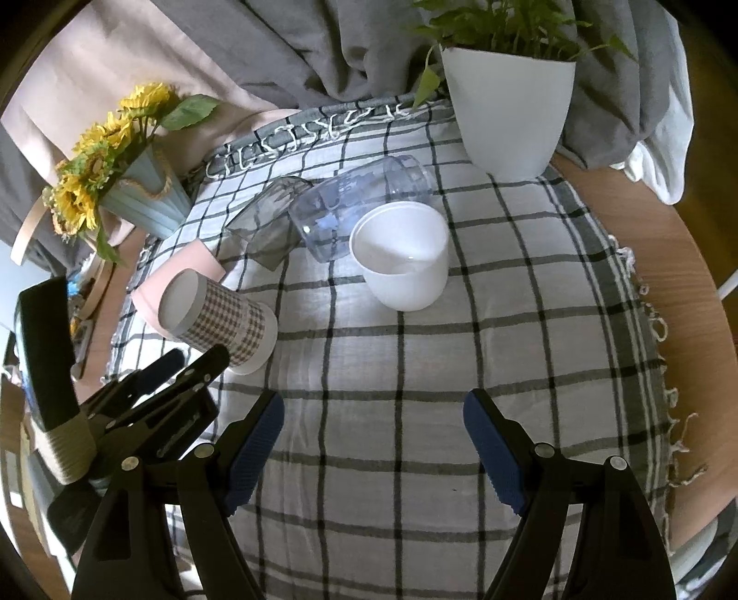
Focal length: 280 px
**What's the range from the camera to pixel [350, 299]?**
244 millimetres

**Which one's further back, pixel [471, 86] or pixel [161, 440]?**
pixel [471, 86]

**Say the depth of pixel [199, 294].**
170 millimetres

